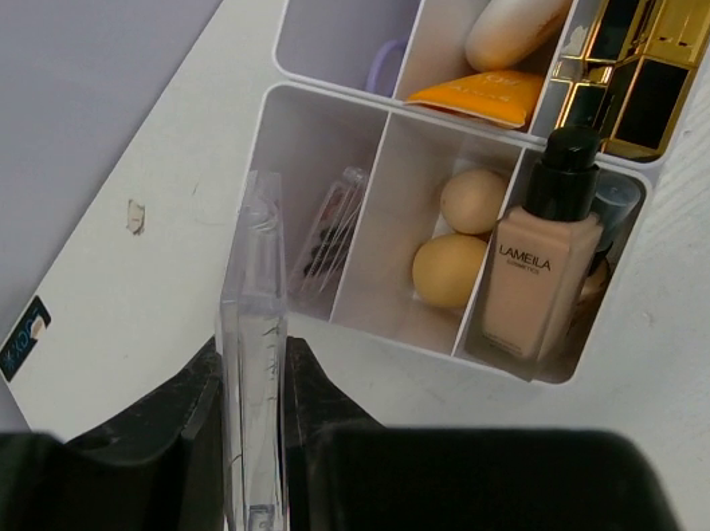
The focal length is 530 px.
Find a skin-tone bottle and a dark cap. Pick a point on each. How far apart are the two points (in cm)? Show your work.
Skin-tone bottle: pixel (545, 238), depth ≈ 19.5 cm
Dark cap: pixel (563, 184), depth ≈ 18.9 cm
Offset in the image plane ≈ 1.9 cm
Depth offset = 19.5 - 18.9 = 0.6 cm
Straight-line distance = √(offset in the image plane² + depth offset²) = √(1.9² + 0.6²) = 2.0 cm
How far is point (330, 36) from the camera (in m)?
0.231
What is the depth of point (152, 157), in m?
0.440
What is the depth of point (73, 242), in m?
0.501
